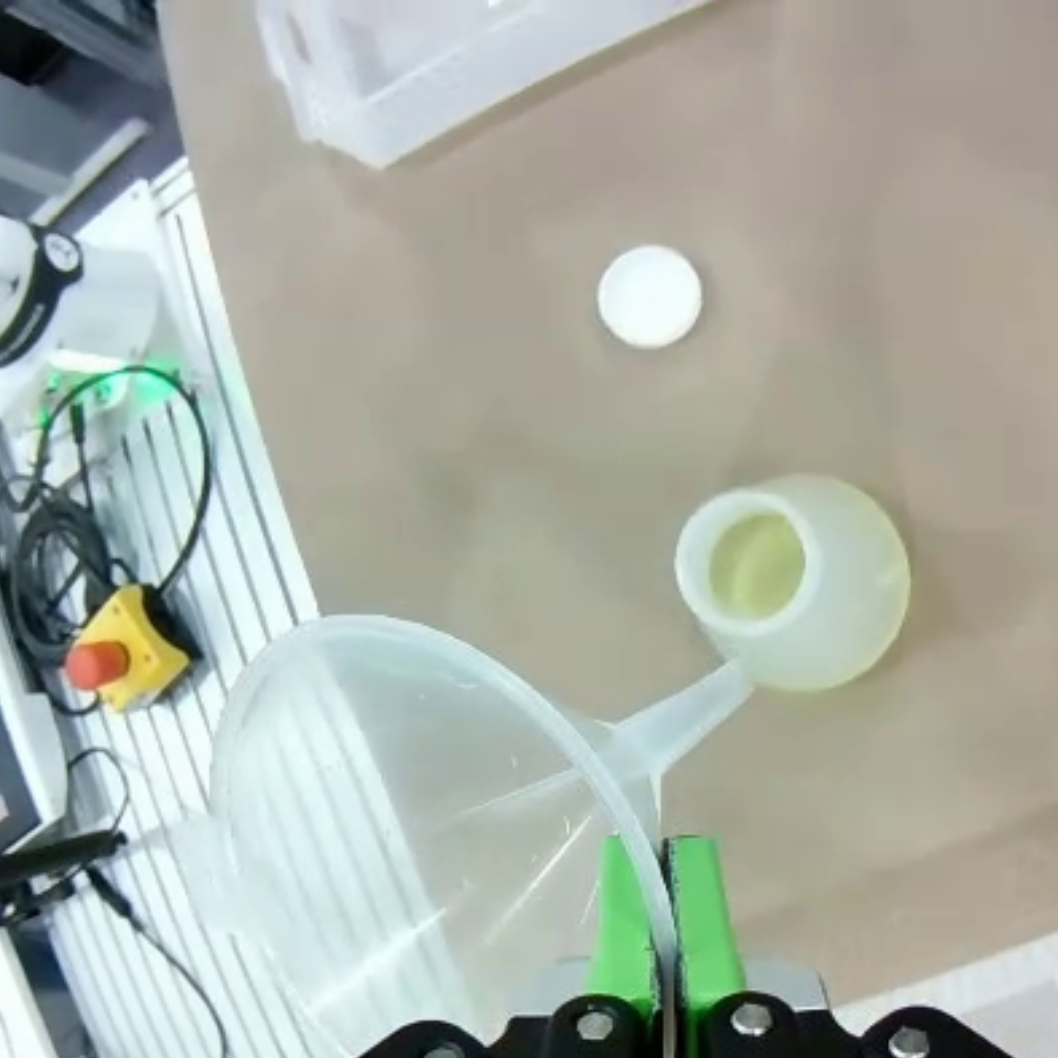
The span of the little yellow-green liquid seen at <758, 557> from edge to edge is three centimetres.
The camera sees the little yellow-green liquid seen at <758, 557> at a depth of thirty-two centimetres.
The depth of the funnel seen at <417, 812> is seventeen centimetres.
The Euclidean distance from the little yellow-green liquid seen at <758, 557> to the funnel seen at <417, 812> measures eighteen centimetres.
